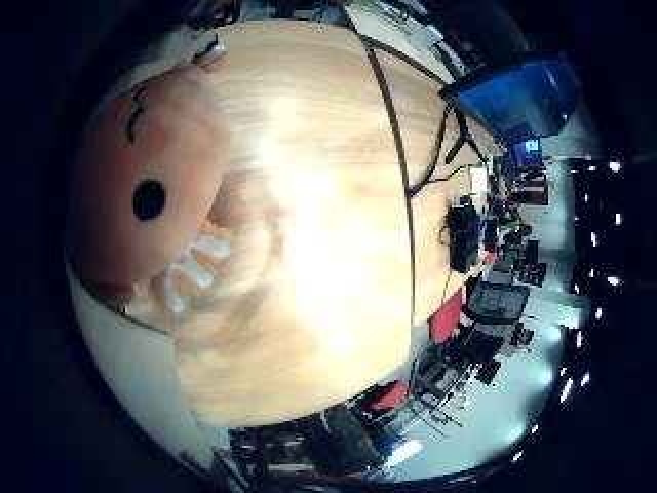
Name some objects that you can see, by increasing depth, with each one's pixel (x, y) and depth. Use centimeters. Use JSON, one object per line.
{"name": "black bag", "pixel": [462, 222], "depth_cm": 33.3}
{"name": "red chair", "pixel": [446, 319], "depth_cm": 88.8}

